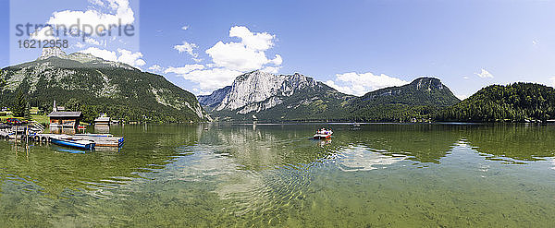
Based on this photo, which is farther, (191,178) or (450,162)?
(450,162)

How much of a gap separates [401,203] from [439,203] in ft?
8.43

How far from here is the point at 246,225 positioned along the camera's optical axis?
495 inches

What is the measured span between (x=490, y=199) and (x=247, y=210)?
1665 cm

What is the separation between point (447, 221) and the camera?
13.5 metres

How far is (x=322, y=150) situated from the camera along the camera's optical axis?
4434 centimetres

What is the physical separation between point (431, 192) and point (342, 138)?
5403 centimetres

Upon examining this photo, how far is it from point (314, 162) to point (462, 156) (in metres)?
22.7

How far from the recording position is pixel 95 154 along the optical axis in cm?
3819

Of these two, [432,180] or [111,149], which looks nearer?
[432,180]

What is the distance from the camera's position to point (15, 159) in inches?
1273

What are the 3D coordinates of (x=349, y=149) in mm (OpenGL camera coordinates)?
(13130, -6438, -46188)

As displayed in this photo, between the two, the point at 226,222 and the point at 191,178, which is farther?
the point at 191,178

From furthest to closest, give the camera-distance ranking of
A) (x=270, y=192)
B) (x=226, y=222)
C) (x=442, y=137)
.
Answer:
(x=442, y=137) → (x=270, y=192) → (x=226, y=222)

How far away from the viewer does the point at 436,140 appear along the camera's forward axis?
60062 mm

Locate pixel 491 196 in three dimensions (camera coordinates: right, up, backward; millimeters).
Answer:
(15470, -5948, -18219)

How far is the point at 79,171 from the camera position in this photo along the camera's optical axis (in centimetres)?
2548

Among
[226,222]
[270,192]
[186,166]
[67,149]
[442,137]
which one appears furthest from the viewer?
[442,137]

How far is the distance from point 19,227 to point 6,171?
63.3ft

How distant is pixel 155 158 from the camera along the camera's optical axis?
34906 millimetres

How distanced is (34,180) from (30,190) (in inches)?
162

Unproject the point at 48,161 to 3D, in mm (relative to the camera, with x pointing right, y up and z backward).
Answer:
(-28469, -5866, -31359)

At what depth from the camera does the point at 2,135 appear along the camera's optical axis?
203ft
